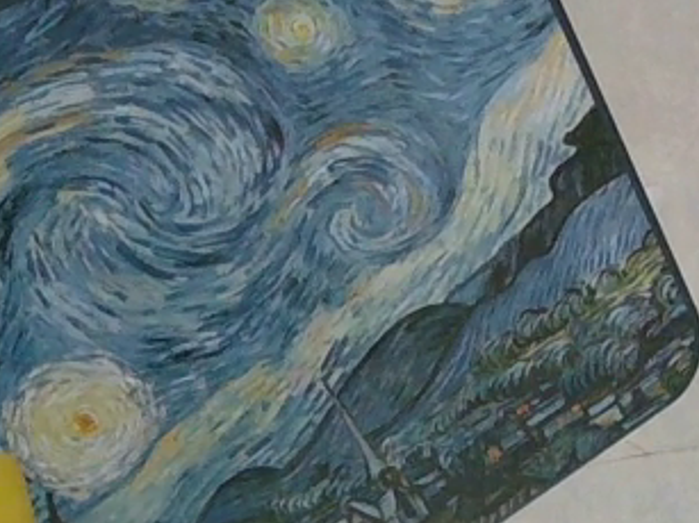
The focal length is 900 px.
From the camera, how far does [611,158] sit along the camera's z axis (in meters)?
0.17

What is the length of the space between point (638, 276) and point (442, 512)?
60mm

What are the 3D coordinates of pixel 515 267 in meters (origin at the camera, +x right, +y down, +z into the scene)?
(0.032, 0.001, 0.171)

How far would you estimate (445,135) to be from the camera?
16.4cm

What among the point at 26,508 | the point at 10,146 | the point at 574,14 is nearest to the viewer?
the point at 26,508

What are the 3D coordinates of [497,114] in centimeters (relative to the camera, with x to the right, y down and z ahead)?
(2.8, -2.8, 16.6)

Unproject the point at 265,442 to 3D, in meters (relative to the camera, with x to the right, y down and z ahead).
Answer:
(-0.014, 0.031, 0.163)

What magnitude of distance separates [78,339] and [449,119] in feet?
0.25

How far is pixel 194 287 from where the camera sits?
157 millimetres

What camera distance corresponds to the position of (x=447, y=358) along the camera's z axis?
0.558 ft

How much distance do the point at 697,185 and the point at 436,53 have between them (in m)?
0.14

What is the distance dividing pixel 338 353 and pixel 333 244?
0.02 m

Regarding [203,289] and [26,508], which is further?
[203,289]

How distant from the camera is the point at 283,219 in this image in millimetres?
159

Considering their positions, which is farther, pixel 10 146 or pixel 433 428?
pixel 433 428

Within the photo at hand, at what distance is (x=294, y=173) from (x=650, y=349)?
0.268ft

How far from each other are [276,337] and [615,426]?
0.238ft

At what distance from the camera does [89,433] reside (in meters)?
0.16

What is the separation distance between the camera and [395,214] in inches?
6.45

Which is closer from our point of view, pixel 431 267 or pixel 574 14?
pixel 431 267

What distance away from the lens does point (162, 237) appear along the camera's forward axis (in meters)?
0.15

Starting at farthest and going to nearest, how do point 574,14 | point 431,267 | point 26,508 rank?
point 574,14
point 431,267
point 26,508

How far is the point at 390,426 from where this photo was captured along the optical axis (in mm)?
169
